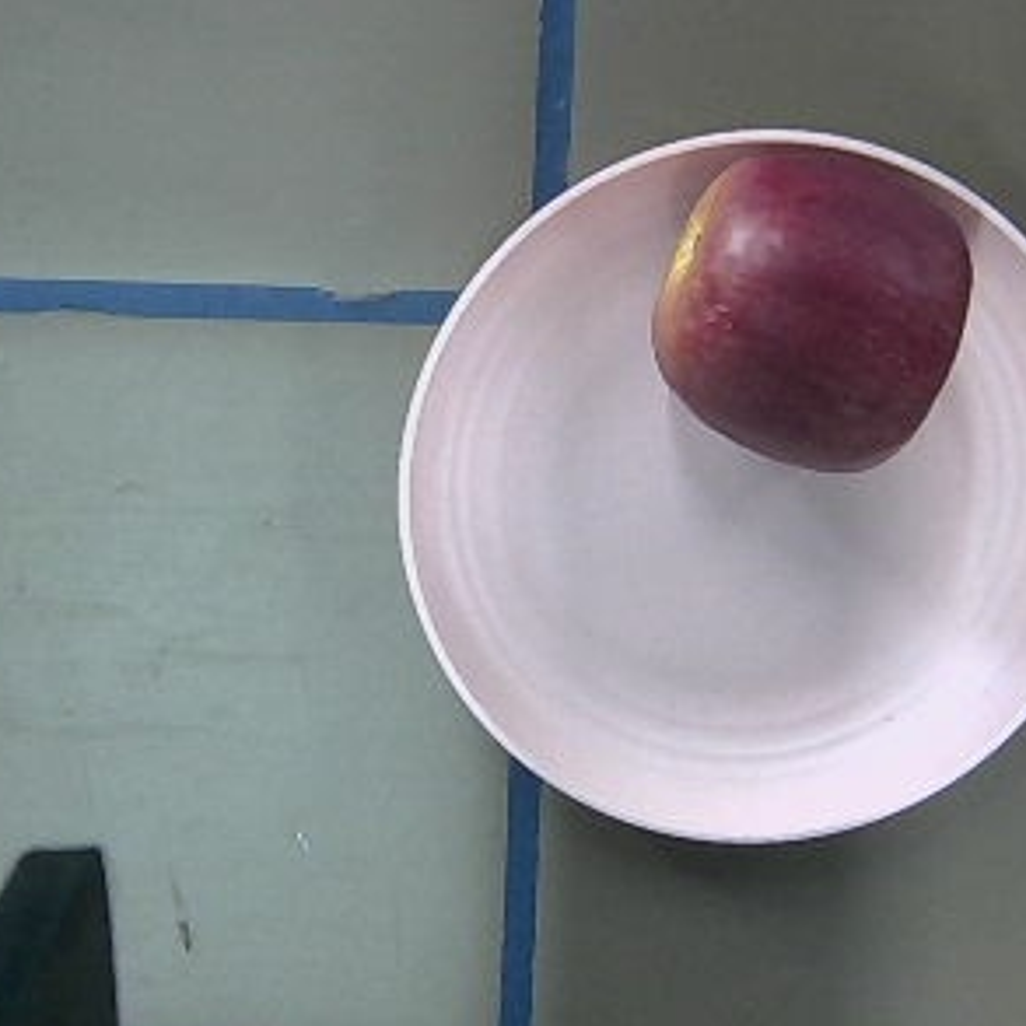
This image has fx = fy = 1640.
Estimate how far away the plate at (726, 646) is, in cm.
45.9
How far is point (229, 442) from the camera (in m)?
0.476
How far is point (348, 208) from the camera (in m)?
0.464
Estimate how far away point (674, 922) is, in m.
0.502
